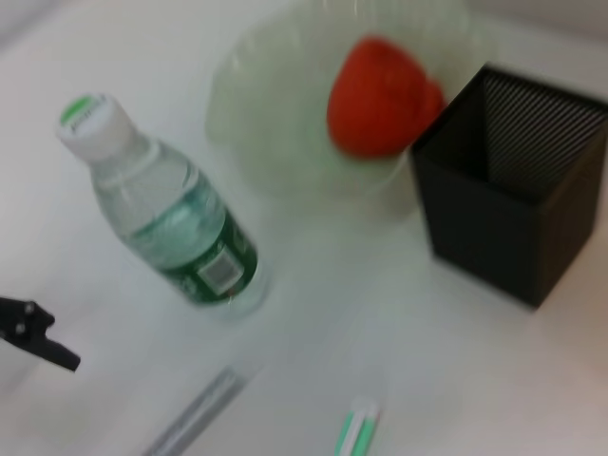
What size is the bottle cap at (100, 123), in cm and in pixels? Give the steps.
True span ≈ 3.3 cm
Opposite edges: (72, 152), (120, 104)
Apparent span = √((120 - 72)² + (152 - 104)²) = 68 px
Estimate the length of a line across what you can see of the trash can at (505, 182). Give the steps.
True span ≈ 11.7 cm
Opposite edges: (460, 267), (555, 88)
Apparent span = √((555 - 460)² + (267 - 88)²) = 203 px
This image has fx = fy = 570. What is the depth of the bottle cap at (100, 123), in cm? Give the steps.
Distance from the camera = focal length · true span / apparent span = 570 · 3.3 / 68 = 27.7 cm
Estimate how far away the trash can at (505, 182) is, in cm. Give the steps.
Distance from the camera = focal length · true span / apparent span = 570 · 11.7 / 203 = 32.9 cm
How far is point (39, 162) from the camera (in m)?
0.58
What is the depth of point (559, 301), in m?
0.34
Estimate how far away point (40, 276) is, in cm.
48.2
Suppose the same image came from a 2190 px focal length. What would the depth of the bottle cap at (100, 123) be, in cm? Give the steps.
Distance from the camera = focal length · true span / apparent span = 2190 · 3.3 / 68 = 106.3 cm
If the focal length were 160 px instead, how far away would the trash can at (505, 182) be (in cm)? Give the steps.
Distance from the camera = focal length · true span / apparent span = 160 · 11.7 / 203 = 9.2 cm
